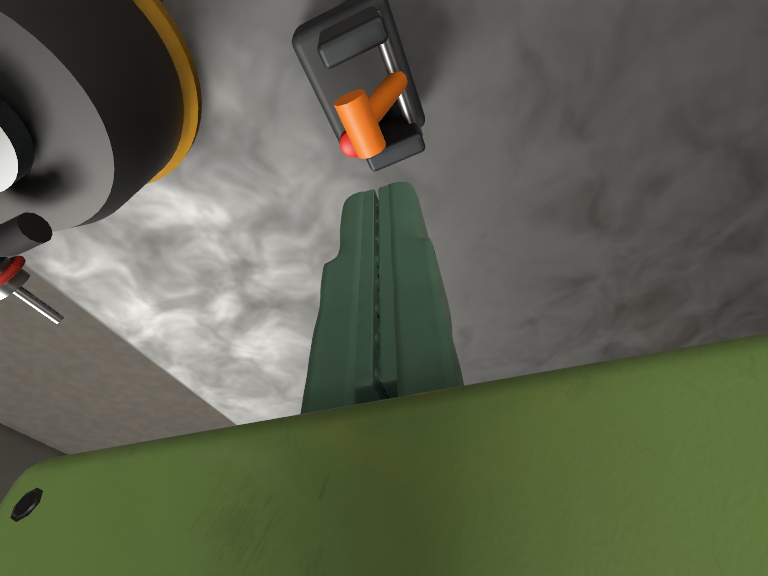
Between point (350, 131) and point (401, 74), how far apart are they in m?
0.056

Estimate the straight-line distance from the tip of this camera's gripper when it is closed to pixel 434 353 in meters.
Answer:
0.087

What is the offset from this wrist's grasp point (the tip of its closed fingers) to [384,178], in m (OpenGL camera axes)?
(0.000, 0.054, -0.182)

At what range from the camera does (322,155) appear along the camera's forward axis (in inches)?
12.06

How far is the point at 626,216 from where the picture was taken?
1.216 ft

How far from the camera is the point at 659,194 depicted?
358 millimetres

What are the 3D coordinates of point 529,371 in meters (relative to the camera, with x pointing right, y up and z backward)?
(0.191, -0.110, -0.521)

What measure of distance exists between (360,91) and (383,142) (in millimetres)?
26

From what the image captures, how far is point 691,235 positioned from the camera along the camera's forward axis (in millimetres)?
393

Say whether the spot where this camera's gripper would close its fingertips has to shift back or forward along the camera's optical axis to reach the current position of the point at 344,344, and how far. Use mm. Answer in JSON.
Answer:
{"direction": "back", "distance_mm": 65}

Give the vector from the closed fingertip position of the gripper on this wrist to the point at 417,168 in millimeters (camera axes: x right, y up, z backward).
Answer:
(27, 61, -179)

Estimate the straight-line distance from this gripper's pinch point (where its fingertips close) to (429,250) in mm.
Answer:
59

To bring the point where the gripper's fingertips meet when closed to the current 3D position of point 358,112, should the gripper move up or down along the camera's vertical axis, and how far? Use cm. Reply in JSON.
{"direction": "up", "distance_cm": 4.7}

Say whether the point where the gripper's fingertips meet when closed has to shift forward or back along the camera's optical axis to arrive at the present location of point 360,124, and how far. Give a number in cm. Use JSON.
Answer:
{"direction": "forward", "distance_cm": 4.9}

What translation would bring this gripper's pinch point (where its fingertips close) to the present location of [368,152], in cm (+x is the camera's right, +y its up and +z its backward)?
(-0.8, 3.3, -5.8)

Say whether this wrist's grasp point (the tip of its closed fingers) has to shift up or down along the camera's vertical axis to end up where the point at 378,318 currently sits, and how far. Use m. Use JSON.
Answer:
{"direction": "down", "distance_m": 0.042}

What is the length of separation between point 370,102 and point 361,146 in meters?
0.023

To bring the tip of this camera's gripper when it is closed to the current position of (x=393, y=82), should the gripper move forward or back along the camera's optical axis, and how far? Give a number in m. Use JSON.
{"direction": "forward", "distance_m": 0.072}

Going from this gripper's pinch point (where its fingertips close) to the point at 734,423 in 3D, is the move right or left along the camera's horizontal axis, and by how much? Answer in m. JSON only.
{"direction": "right", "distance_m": 0.033}

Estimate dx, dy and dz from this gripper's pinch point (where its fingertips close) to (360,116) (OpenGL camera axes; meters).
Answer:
(-0.012, 0.046, -0.046)
